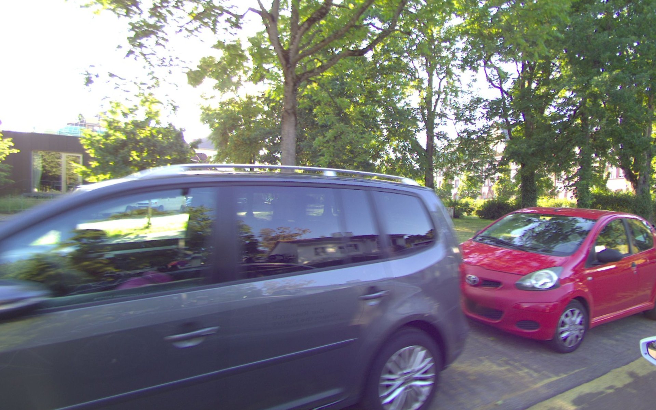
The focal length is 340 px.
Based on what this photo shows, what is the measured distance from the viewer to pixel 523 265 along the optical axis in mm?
3660

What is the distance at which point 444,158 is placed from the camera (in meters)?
34.2

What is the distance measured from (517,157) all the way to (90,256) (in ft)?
52.3

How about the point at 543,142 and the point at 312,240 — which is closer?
the point at 312,240

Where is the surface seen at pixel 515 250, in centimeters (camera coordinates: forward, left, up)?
(392, -215, -48)

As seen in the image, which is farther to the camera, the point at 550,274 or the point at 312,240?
the point at 550,274

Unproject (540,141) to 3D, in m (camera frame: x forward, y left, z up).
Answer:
(15.07, -9.41, 2.84)

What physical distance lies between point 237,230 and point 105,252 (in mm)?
1501

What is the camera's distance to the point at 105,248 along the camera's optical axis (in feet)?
8.81

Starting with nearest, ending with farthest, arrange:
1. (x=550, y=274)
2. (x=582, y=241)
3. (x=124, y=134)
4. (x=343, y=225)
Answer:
(x=343, y=225)
(x=550, y=274)
(x=582, y=241)
(x=124, y=134)

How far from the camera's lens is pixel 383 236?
2.18m

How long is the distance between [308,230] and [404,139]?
64.7 ft

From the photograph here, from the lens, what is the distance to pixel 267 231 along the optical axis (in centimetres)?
309

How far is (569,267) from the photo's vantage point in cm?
358

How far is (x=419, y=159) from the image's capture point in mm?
21563

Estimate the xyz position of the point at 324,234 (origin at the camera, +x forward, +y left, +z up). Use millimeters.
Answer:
(2230, 39, -173)

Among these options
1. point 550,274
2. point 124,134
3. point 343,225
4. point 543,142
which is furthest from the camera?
point 543,142

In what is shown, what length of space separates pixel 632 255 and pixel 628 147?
1131 cm

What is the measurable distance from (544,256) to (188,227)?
3697mm

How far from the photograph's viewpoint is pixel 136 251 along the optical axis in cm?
283

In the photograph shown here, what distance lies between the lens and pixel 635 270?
13.8 feet

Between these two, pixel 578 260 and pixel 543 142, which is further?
pixel 543 142

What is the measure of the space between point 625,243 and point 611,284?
2.48 feet
